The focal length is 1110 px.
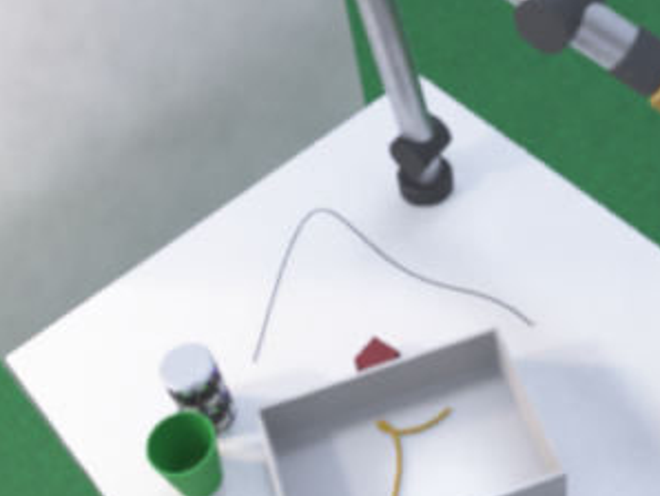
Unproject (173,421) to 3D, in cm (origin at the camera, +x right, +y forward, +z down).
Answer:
(-18.0, 128.4, 20.0)

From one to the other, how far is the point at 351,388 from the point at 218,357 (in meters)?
0.209

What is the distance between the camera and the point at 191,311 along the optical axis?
4.841 feet

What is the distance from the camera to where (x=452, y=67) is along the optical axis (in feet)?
9.639

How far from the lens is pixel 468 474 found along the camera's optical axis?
126.7cm

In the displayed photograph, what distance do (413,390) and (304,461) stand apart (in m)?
0.156

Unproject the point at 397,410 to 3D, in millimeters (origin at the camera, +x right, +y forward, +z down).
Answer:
(81, 1332, 195)

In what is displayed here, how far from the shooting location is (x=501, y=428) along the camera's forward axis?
1.295 meters

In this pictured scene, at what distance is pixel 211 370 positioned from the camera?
1.271 m

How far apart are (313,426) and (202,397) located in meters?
0.145

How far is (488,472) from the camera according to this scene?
1.265 meters

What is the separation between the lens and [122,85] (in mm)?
1573

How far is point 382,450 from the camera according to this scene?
1.304 m
